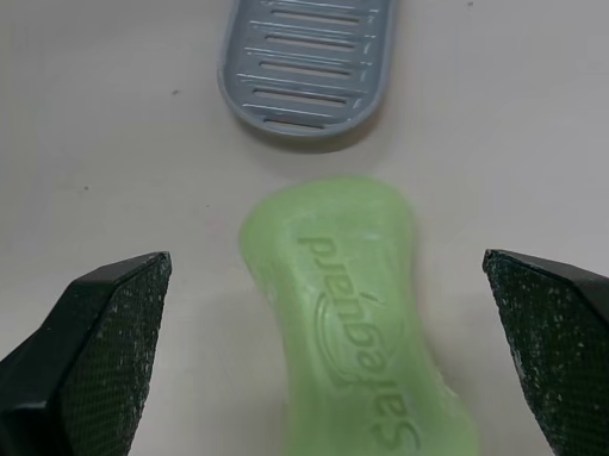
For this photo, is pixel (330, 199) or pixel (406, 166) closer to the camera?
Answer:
pixel (330, 199)
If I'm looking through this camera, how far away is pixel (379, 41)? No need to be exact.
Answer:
171 millimetres
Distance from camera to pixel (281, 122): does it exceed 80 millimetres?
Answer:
yes
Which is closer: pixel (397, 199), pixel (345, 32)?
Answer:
pixel (397, 199)
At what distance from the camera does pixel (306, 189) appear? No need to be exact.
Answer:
134 millimetres
